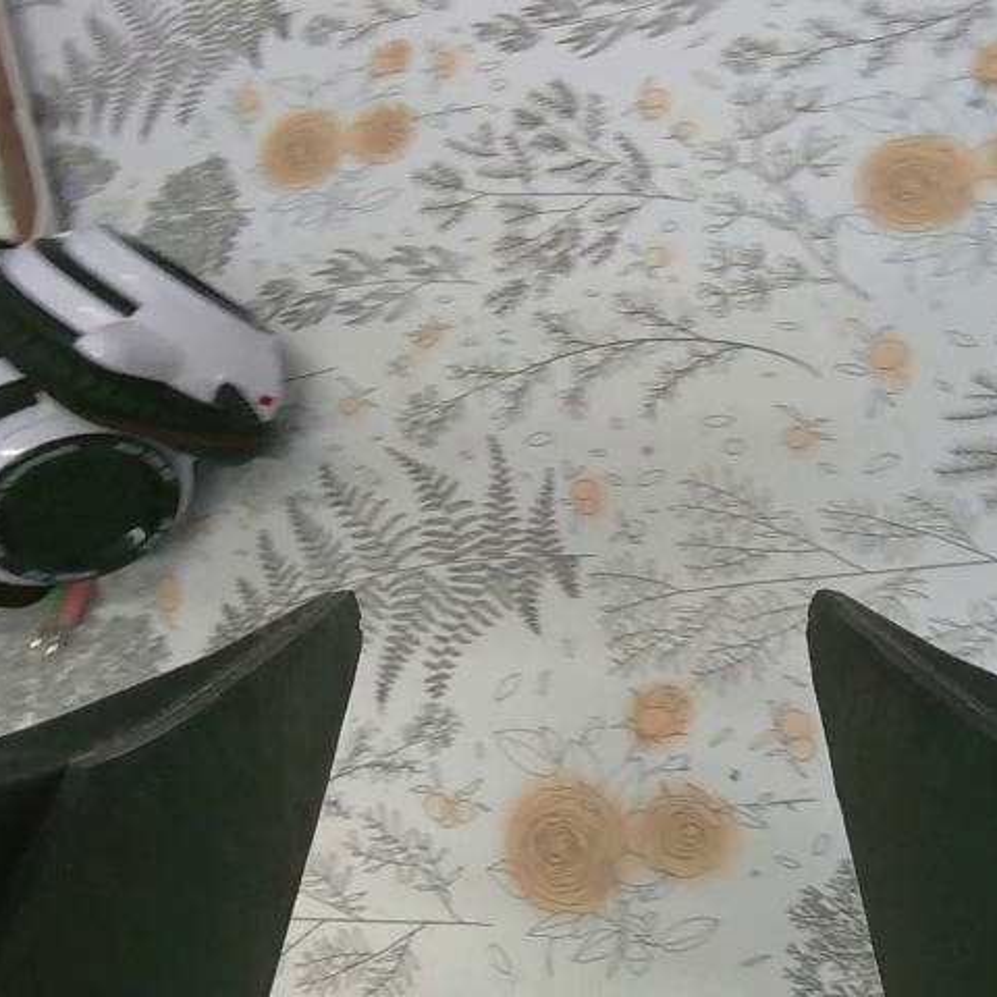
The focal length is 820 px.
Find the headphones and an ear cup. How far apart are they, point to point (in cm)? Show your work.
Headphones: at (104, 372), depth ≈ 25.3 cm
Ear cup: at (225, 430), depth ≈ 28.4 cm
Offset in the image plane ≈ 2.9 cm
Depth offset = 28.4 - 25.3 = 3.1 cm
Total distance = √(offset in the image plane² + depth offset²) = √(2.9² + 3.1²) = 4.2 cm
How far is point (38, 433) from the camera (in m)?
0.263
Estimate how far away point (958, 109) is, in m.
0.294
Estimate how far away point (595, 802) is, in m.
0.278
